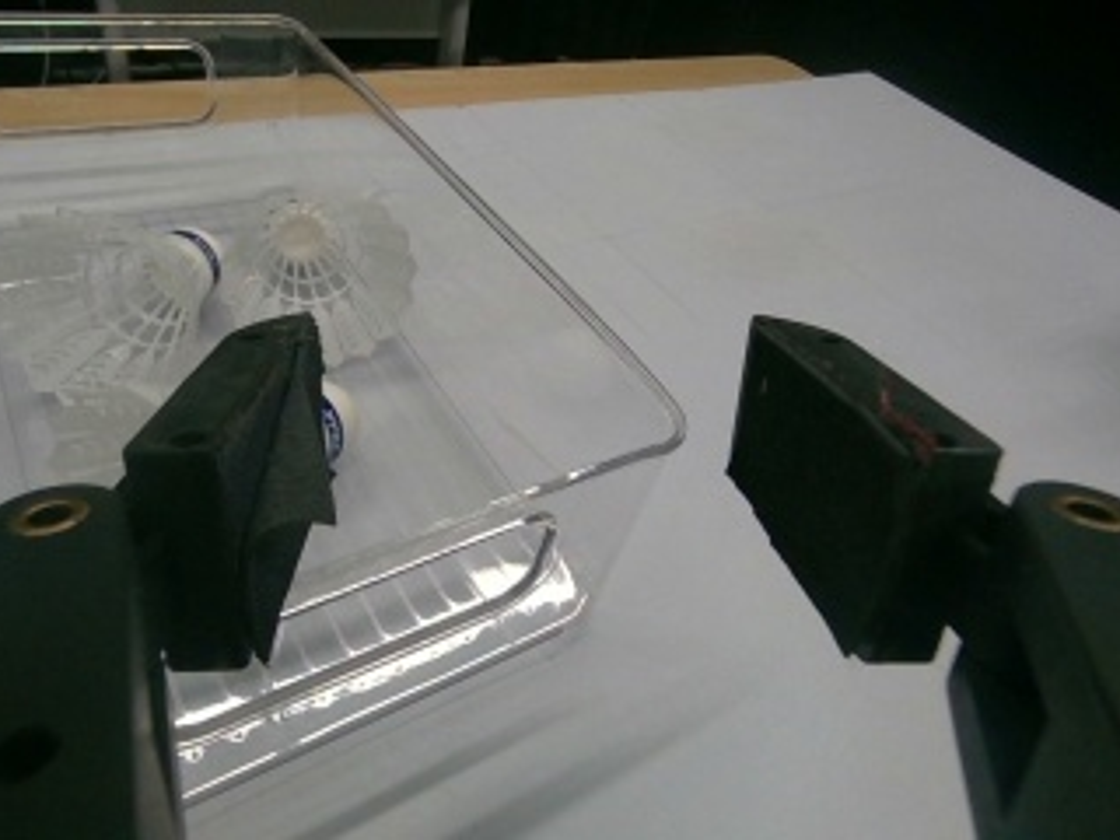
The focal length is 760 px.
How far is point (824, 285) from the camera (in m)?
0.39
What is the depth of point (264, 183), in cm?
35.9
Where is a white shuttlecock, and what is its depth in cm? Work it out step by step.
Location: (320, 260)
Edge pixels: (238, 231), (403, 307)
Size in pixels = √((403 - 238)² + (307 - 231)²) = 182 px
Physical size ≈ 7.0 cm
Depth = focal length × physical size / size in pixels = 760 × 7.0 / 182 = 29.2 cm
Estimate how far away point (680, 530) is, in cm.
25.2
